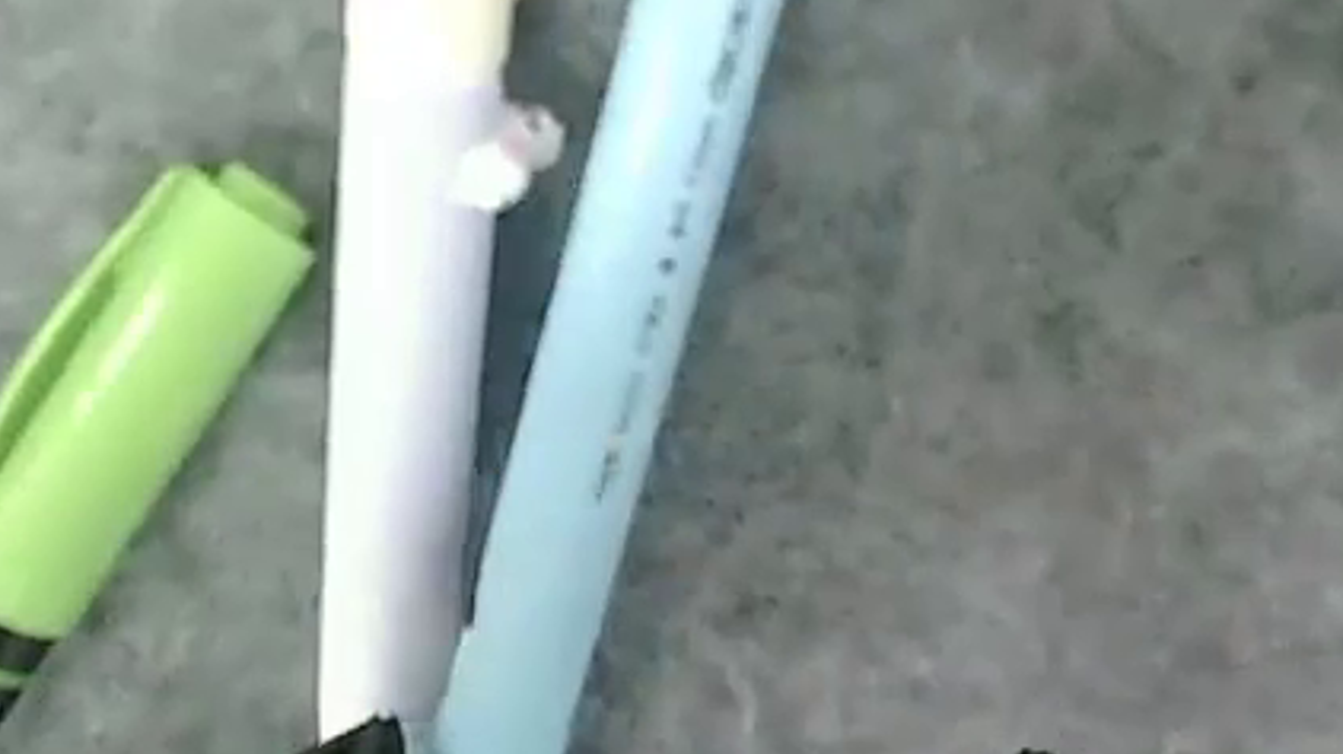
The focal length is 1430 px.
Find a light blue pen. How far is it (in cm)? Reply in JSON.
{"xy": [644, 322], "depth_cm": 10.9}
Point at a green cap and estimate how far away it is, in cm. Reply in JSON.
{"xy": [90, 450], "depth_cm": 11.6}
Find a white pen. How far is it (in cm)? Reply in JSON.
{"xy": [421, 259], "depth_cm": 11.0}
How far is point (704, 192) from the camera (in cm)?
10.8
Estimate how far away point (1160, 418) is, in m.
0.13
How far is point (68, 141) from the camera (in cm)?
11.9
